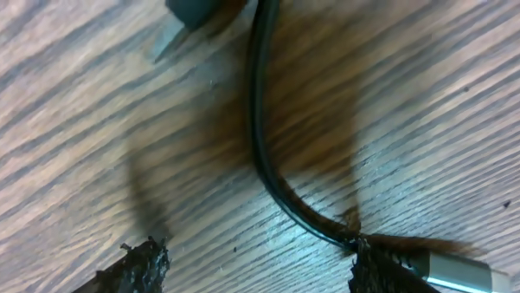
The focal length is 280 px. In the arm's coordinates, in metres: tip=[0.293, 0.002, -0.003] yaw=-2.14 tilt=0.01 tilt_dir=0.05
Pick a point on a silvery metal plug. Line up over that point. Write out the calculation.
Silvery metal plug: pixel (460, 276)
Where the gripper would land: (262, 244)
Offset right in the image: about 0.068 m
Offset up in the image: about -0.008 m
Image right, in the arm's axes = (cos(yaw), sin(yaw)) = (cos(-2.14), sin(-2.14)) = (-0.539, -0.842)
Image up, in the arm's axes = (-sin(yaw), cos(yaw)) = (0.842, -0.539)
Move = offset right * image right + offset up * image up = 0.068 * (-0.539, -0.842) + (-0.008) * (0.842, -0.539) = (-0.043, -0.053) m
Target = tip + move = (0.293, 0.002) + (-0.043, -0.053) = (0.250, -0.051) m
Distance to move = sqrt((-0.043)^2 + (-0.053)^2) = 0.068 m
Already lined up (within 0.02 m)? 0.068 >= 0.02, so no
